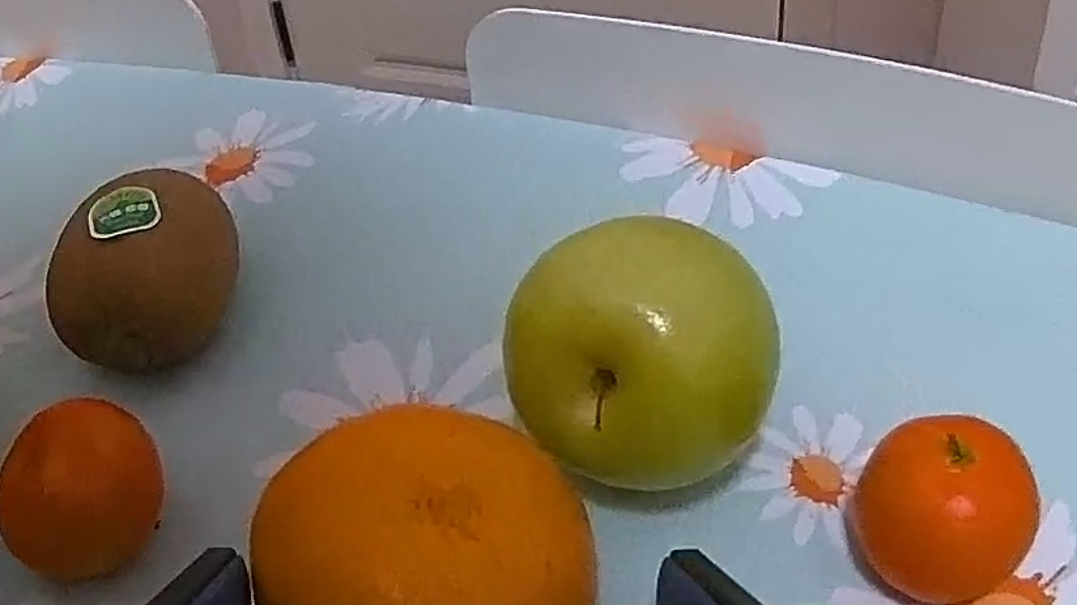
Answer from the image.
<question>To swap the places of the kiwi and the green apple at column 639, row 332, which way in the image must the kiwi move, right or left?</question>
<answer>right</answer>
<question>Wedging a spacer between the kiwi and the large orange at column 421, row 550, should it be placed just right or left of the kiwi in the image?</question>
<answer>right</answer>
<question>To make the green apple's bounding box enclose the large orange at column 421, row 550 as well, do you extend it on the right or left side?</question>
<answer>left</answer>
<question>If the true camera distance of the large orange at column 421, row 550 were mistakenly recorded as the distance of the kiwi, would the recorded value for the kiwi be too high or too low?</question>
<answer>too low</answer>
